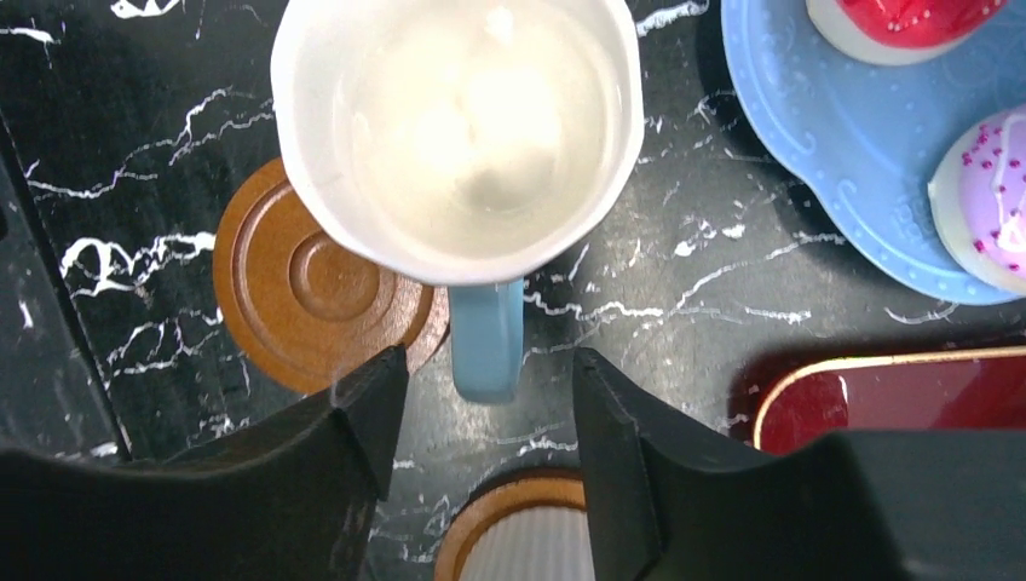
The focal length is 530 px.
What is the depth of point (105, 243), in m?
0.245
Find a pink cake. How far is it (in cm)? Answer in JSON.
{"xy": [978, 184], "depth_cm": 17.8}
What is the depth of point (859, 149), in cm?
20.5
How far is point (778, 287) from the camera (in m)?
0.221
